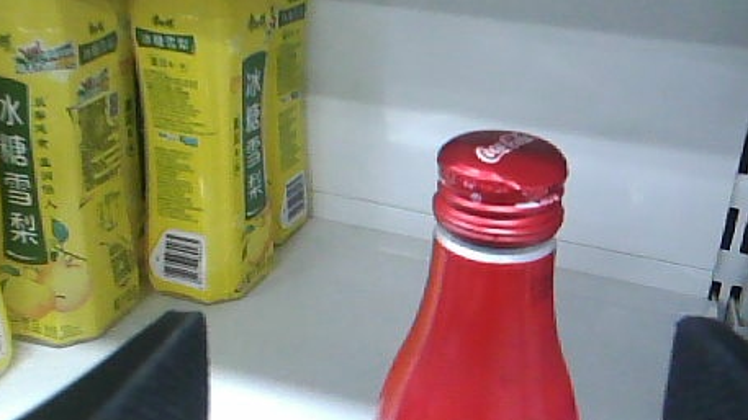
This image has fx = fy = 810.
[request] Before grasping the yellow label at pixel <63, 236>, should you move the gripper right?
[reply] No.
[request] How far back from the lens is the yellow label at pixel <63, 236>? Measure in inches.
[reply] About 15.0 in.
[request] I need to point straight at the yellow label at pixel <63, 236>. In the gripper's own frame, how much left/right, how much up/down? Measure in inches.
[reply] Left 6.9 in, down 3.7 in.
